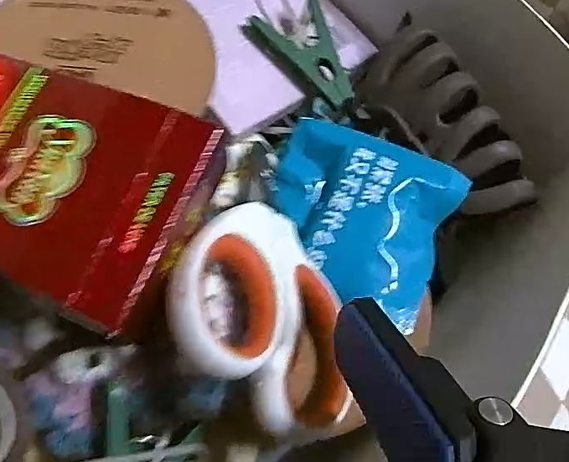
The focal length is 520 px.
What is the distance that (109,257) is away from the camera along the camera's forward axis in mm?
109

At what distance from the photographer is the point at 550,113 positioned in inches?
7.50

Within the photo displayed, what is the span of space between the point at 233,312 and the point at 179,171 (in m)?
0.036

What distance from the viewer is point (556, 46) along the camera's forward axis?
0.175m

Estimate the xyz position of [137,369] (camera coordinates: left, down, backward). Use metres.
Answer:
(0.036, 0.036, -0.126)

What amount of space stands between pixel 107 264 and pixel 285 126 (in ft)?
0.349

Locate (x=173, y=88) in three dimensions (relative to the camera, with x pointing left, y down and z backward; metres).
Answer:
(0.036, -0.048, -0.166)

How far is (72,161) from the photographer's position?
0.116m

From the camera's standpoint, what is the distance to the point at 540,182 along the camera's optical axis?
20.5cm

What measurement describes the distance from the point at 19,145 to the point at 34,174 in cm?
1.0

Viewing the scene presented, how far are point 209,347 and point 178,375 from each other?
0.94 inches

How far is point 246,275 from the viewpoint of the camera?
0.130 metres

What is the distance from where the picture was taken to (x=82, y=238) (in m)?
0.110

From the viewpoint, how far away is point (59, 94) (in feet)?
0.398

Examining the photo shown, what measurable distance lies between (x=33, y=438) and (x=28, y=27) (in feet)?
0.471

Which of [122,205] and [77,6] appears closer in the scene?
[122,205]

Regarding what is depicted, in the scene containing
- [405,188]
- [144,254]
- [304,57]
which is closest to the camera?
[144,254]

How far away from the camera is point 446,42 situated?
0.204 meters

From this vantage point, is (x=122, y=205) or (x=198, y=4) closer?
(x=122, y=205)

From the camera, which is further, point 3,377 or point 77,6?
point 77,6

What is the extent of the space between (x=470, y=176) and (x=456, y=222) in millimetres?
18

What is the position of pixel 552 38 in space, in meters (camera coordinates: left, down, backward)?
(-0.110, -0.067, -0.174)

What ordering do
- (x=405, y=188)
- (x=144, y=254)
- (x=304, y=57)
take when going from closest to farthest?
(x=144, y=254) < (x=405, y=188) < (x=304, y=57)
